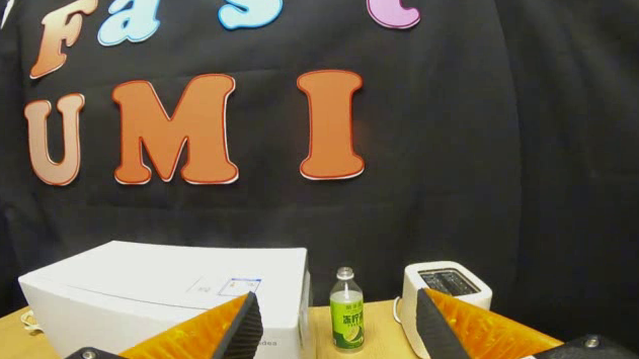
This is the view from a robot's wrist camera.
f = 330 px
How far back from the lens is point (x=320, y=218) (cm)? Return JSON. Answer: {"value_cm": 84.6}
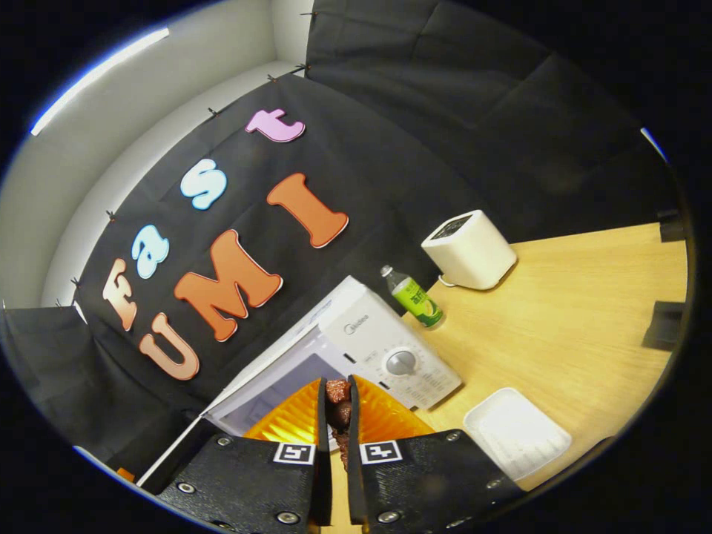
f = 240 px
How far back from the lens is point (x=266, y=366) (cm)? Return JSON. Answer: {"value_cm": 29.6}
